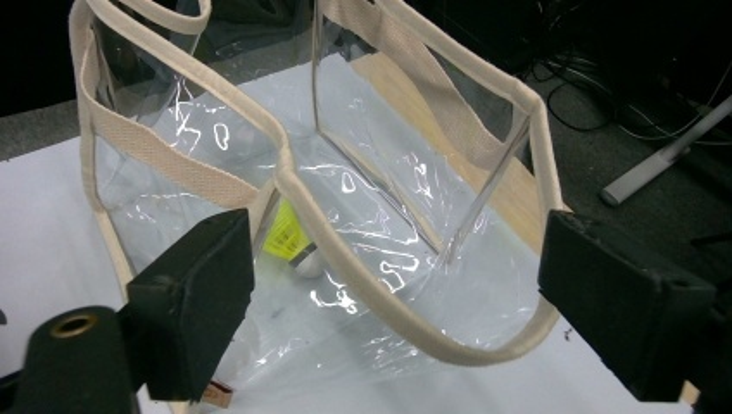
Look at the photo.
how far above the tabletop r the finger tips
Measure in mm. 210 millimeters
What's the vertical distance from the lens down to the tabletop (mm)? 306 millimeters
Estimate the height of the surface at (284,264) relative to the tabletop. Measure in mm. 0 millimeters
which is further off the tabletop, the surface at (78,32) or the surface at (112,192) the surface at (78,32)
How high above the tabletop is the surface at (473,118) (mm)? 165 millimeters
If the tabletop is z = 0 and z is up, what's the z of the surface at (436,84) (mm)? 155 millimeters
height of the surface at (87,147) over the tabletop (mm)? 79 millimeters
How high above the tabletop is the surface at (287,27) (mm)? 131 millimeters
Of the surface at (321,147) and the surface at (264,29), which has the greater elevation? the surface at (264,29)
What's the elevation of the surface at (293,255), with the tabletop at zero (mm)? 18 millimeters
